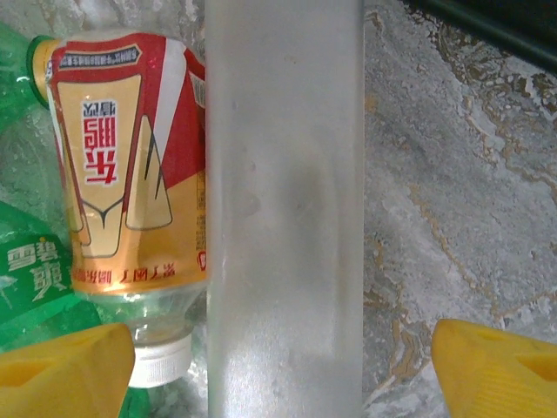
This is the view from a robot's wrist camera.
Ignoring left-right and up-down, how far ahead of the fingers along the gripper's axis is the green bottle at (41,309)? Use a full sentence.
Only counting the approach direction, the green bottle at (41,309) is forward of the fingertip plane by 36 millimeters.
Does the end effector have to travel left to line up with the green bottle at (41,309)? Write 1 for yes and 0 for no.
1
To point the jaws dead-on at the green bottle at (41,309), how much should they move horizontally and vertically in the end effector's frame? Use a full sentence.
To center the green bottle at (41,309) on the tool axis, the gripper moves 96 millimeters left and 22 millimeters down.
